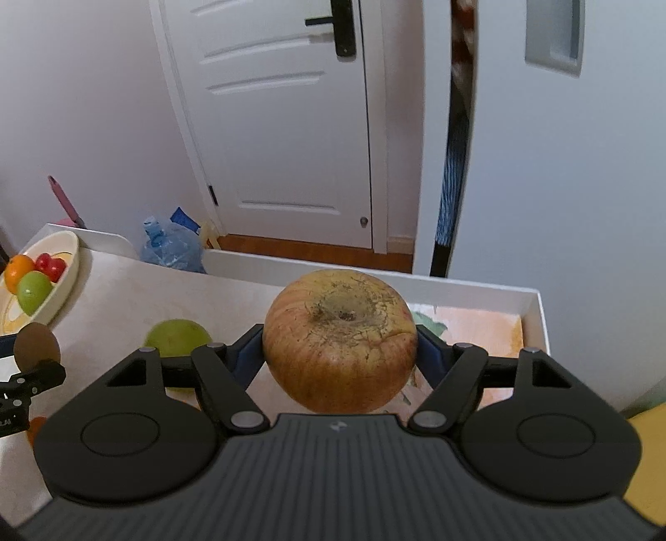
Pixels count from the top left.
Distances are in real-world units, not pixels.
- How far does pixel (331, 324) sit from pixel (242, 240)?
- 150.1 centimeters
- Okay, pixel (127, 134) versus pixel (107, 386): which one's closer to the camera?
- Pixel (107, 386)
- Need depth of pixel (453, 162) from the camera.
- 22.4 centimeters
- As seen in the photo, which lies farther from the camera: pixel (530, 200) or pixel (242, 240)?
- Pixel (242, 240)
